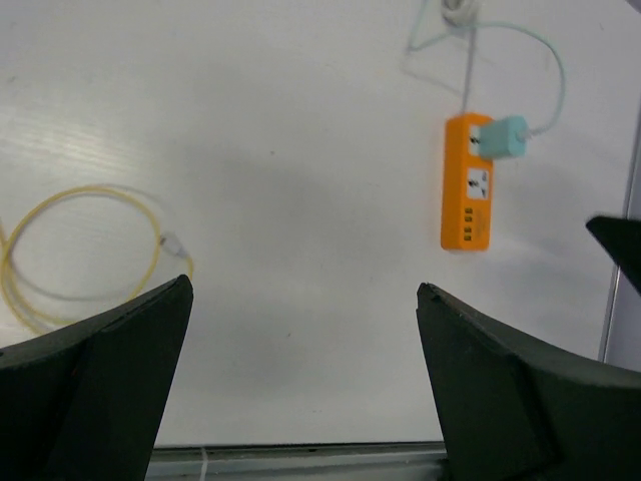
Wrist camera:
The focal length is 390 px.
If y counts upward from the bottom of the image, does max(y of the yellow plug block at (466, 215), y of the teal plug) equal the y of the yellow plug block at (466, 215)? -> No
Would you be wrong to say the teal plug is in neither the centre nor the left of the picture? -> No
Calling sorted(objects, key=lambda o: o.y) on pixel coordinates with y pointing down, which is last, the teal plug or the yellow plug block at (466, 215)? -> The yellow plug block
